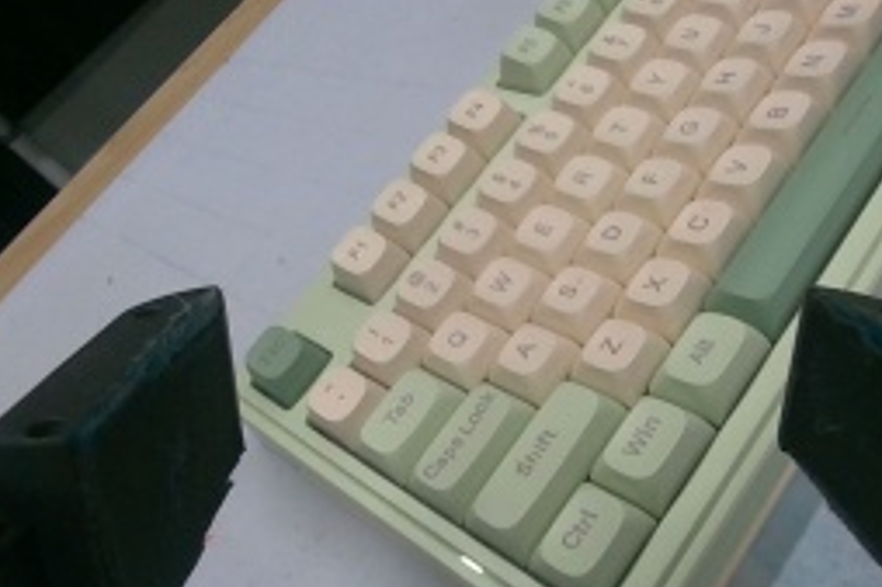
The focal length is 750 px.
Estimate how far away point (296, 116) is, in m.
0.355
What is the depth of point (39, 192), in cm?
152.3
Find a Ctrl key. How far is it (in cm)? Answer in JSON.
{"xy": [598, 536], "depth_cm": 14.9}
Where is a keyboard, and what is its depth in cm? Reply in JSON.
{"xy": [713, 144], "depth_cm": 19.2}
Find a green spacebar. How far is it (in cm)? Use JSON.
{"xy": [765, 279], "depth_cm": 16.4}
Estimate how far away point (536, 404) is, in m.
0.177
